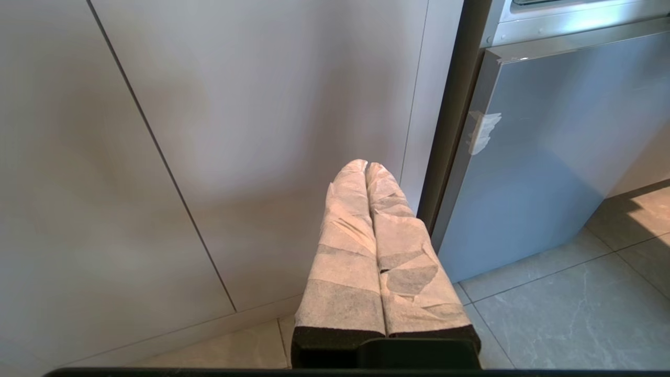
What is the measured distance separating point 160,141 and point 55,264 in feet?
1.17

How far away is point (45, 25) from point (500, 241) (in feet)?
3.64

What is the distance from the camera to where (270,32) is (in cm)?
49.7

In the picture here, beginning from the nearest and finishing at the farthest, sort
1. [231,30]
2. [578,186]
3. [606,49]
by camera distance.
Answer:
[231,30]
[606,49]
[578,186]

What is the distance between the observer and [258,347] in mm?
1029

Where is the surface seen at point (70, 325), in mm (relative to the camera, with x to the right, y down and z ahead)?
(-616, 316, 809)

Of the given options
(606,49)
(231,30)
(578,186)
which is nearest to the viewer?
(231,30)

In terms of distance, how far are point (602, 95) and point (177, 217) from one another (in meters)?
0.90

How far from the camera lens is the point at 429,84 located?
65.7 cm

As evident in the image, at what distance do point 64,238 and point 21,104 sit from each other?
0.28m

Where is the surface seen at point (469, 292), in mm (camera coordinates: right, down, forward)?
(455, 338, 1143)

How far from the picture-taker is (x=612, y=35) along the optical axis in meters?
0.64

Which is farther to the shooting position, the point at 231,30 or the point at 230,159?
the point at 230,159

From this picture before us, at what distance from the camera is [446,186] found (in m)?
0.84

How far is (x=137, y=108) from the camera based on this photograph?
51.2cm

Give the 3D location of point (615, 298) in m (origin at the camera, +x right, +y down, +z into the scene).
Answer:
(0.931, 0.353, 1.120)

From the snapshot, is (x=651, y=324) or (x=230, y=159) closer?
(x=230, y=159)

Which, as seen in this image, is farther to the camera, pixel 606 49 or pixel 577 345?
pixel 577 345

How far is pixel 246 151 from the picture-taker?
0.63 metres

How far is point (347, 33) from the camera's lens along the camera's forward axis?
53.5 centimetres

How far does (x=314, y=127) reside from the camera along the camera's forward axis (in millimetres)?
640

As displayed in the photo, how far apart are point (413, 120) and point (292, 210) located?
32.7 centimetres

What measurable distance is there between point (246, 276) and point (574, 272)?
1.11 meters
